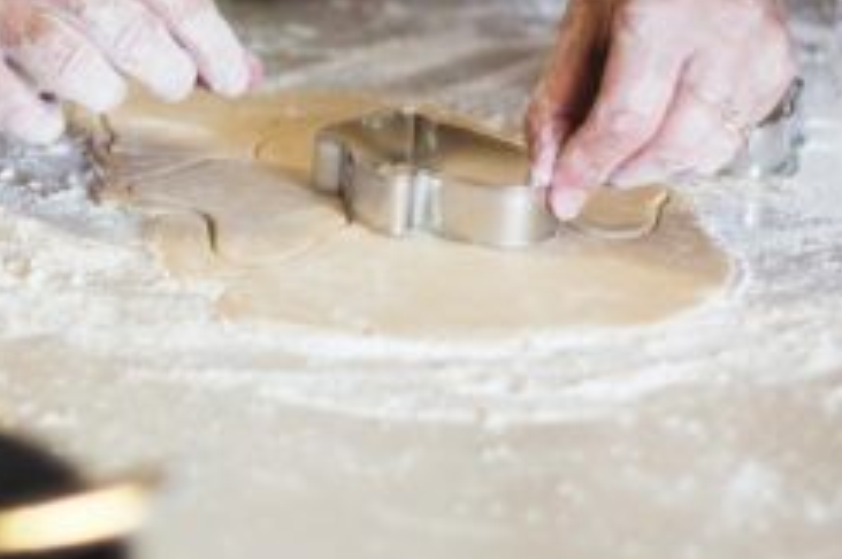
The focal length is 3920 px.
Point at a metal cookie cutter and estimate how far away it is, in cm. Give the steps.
Location: (433, 181)
Endpoints: (319, 150), (557, 222)
Size in the image = √((557 - 319)² + (222 - 150)²) = 249 px
Real size ≈ 9.0 cm
Depth = focal length · real size / size in the image = 3920 · 9.0 / 249 = 141.7 cm
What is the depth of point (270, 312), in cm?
134.2
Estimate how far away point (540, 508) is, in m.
1.212
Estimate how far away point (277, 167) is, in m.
1.474
